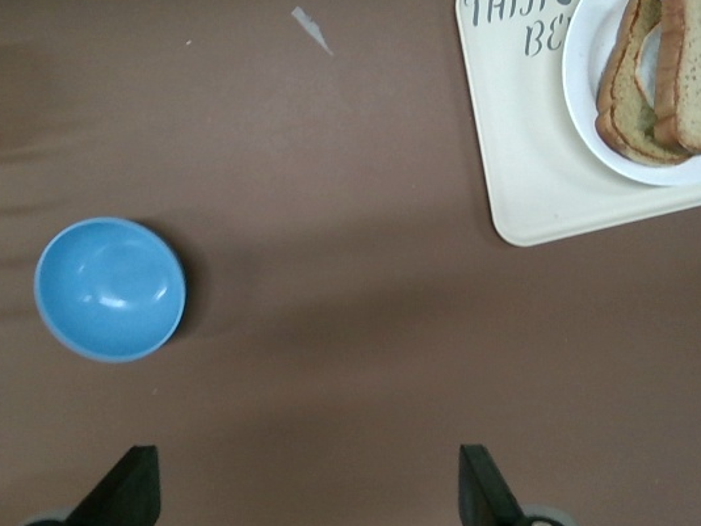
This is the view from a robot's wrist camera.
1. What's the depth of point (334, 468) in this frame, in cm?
55.7 centimetres
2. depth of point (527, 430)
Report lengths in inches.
22.0 inches
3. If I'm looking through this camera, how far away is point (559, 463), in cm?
56.9 centimetres
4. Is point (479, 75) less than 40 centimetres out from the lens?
no
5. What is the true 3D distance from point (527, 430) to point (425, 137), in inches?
13.3 inches
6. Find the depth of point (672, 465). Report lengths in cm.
57.6 centimetres
